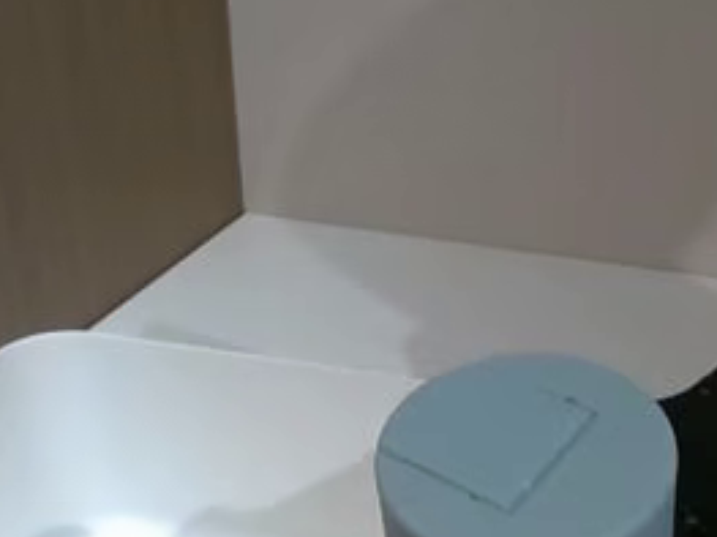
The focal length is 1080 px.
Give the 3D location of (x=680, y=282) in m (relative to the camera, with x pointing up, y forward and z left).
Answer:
(-0.011, 0.860, -0.265)

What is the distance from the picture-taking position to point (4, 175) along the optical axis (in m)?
0.711

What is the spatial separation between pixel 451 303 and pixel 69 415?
1.150 feet

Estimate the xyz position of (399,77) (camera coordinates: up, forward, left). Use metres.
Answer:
(0.156, 0.895, -0.036)

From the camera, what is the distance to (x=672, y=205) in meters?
0.852

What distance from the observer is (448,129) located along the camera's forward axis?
897 mm

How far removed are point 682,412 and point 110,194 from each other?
24.49 inches

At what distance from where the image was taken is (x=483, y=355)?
2.491ft

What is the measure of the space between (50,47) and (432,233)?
0.349 metres

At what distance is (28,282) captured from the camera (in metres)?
0.745

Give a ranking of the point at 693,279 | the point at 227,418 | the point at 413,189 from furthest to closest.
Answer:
the point at 413,189
the point at 693,279
the point at 227,418

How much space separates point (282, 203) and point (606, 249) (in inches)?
11.51

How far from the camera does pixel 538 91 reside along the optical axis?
0.856 m

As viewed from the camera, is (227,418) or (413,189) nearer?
(227,418)

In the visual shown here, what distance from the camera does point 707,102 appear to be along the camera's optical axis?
2.650ft

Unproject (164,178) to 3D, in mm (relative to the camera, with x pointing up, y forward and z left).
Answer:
(69, 878, 146)

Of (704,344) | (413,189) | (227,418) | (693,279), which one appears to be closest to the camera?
(227,418)

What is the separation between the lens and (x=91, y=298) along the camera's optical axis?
0.808 m

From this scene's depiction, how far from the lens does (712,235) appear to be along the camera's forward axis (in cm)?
85.0

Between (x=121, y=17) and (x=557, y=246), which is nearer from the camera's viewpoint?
(x=121, y=17)

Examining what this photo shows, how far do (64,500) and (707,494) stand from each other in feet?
1.353

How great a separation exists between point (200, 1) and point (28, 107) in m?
0.216
